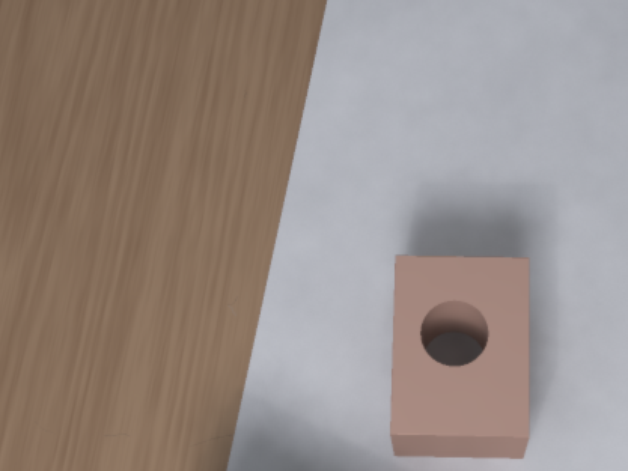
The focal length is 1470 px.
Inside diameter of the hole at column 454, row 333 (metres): 0.035 m
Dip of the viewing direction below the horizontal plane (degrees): 71 degrees
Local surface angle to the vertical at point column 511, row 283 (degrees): 90 degrees
